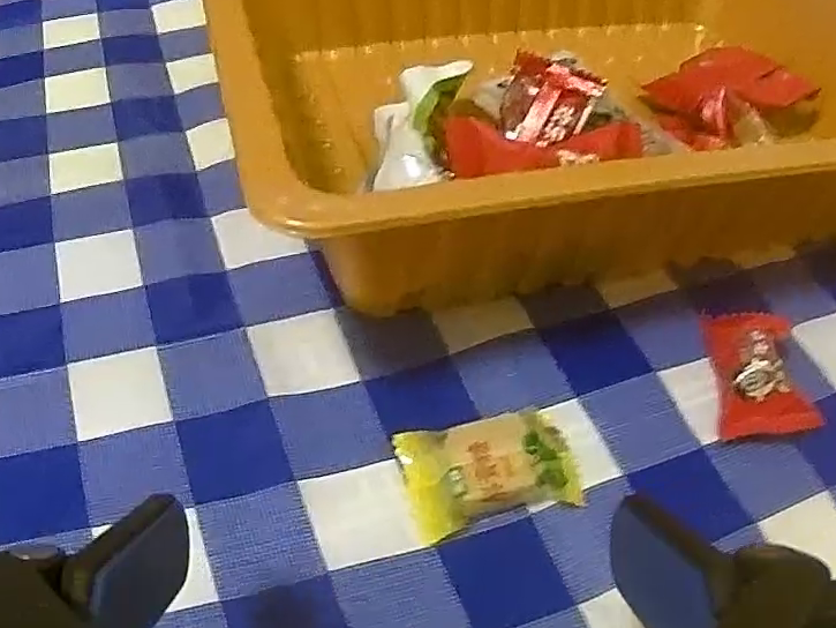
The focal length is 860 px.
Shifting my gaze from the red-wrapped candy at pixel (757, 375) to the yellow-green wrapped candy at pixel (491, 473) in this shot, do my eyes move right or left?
Left
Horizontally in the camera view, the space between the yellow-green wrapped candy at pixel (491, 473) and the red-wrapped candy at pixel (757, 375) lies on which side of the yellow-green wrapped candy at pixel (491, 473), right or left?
Right
